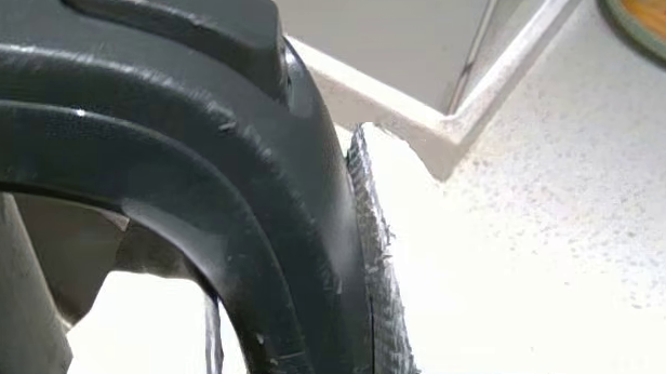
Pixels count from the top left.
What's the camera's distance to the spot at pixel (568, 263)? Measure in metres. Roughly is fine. 0.50
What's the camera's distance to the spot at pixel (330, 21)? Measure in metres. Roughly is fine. 0.51
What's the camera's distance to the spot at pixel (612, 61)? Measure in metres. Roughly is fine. 0.64
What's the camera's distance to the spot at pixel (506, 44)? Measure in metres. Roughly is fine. 0.55
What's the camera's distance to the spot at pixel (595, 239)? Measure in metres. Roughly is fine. 0.52
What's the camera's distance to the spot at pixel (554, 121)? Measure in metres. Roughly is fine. 0.58
